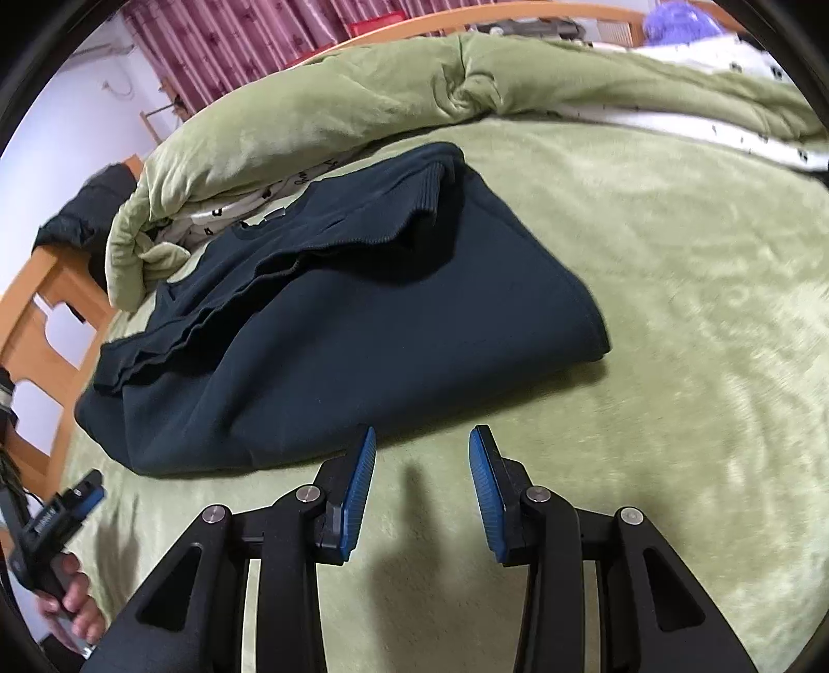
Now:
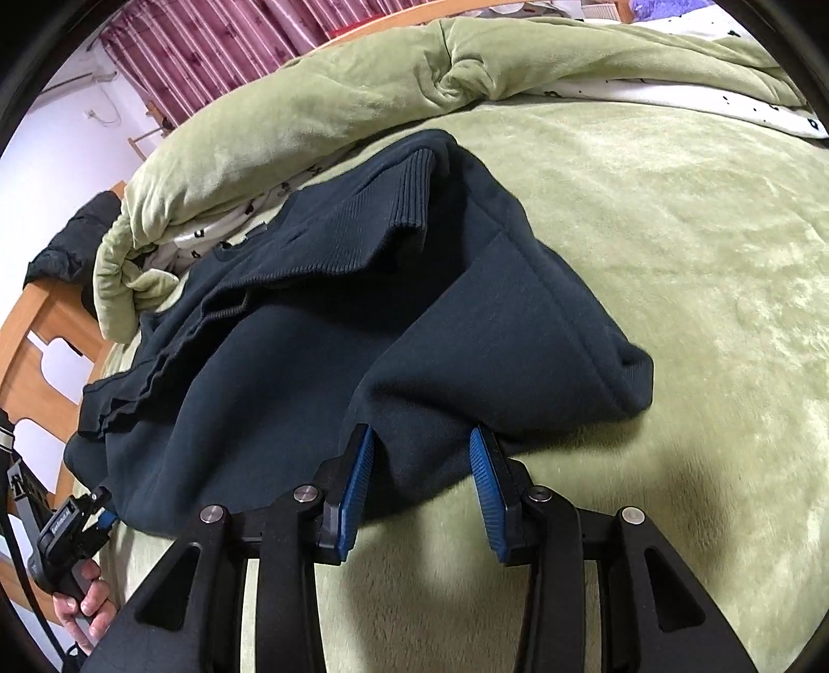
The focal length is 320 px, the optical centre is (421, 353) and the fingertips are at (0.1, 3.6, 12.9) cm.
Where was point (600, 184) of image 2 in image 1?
[577, 201]
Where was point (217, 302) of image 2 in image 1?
[270, 263]
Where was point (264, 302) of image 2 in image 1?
[309, 267]
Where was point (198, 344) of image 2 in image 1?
[244, 299]
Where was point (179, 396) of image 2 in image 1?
[216, 347]
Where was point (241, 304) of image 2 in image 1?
[292, 266]
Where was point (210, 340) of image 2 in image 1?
[256, 297]
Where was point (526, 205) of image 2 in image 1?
[515, 213]
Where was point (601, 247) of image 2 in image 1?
[568, 252]
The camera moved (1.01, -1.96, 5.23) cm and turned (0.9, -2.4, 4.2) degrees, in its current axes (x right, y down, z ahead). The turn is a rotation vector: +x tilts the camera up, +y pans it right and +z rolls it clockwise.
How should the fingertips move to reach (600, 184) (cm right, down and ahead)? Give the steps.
Match in image 1: (577, 201)
Lens distortion: too large to triangulate
Depth by eye ≈ 17.3 cm
Right of the camera ≈ 12.4 cm
Down from the camera ≈ -11.7 cm
From the fingertips = (right, down, depth) - fingertips = (12.4, -11.7, 17.3) - (0.1, 3.6, 12.9) = (12.3, -15.3, 4.4) cm
Between the fingers? no
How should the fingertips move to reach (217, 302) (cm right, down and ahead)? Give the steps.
Match in image 1: (270, 263)
Lens distortion: too large to triangulate
Depth by eye ≈ 13.6 cm
Right of the camera ≈ -10.2 cm
Down from the camera ≈ -2.6 cm
From the fingertips = (right, down, depth) - fingertips = (-10.2, -2.6, 13.6) - (0.1, 3.6, 12.9) = (-10.3, -6.2, 0.7) cm
Between the fingers? no
